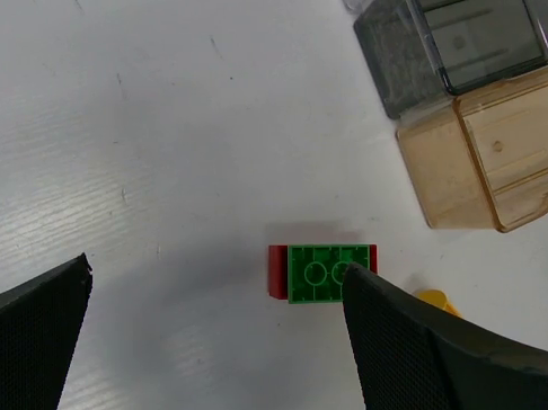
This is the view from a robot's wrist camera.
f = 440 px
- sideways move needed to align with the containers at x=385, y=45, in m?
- Approximately 0.101 m right.
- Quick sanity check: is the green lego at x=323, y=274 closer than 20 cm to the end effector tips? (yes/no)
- yes
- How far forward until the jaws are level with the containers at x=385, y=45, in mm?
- The containers at x=385, y=45 is 179 mm ahead.
